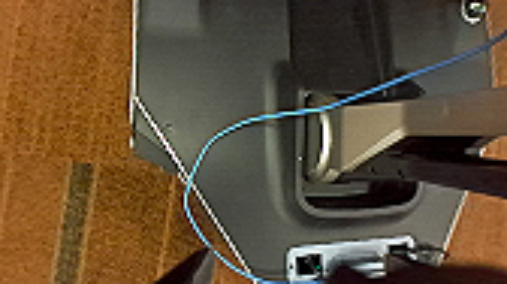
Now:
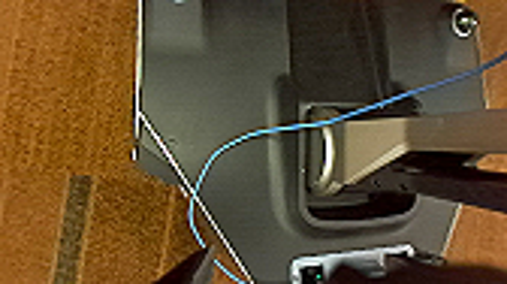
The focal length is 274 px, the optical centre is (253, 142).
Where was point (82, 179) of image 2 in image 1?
[84, 167]
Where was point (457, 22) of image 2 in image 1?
[466, 7]
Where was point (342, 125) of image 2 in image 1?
[340, 110]
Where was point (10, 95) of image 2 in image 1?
[12, 82]
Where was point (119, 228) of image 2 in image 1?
[120, 215]
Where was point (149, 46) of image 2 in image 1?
[144, 31]
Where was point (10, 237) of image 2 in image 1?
[13, 222]
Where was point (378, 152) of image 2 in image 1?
[376, 137]
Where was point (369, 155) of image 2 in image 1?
[366, 141]
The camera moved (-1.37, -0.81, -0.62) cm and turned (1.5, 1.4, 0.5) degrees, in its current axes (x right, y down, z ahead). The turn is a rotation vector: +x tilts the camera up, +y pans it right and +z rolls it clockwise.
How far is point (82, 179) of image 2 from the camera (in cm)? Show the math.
Same point in image 1: (84, 167)
Lens distortion: small
Corrected for the turn = (84, 167) rotated by (-1.5, -1.4, -0.5) degrees = (74, 176)
Parallax in x = 74 - 82 = -8 px, too small to triangulate
Estimated depth: about 63.0 cm
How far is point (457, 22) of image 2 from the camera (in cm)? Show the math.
Same point in image 1: (466, 7)
Lens distortion: small
Corrected for the turn = (466, 7) rotated by (-1.5, -1.4, -0.5) degrees = (452, 16)
Parallax in y = 16 - 22 = -6 px, too small to triangulate
Estimated depth: about 53.2 cm
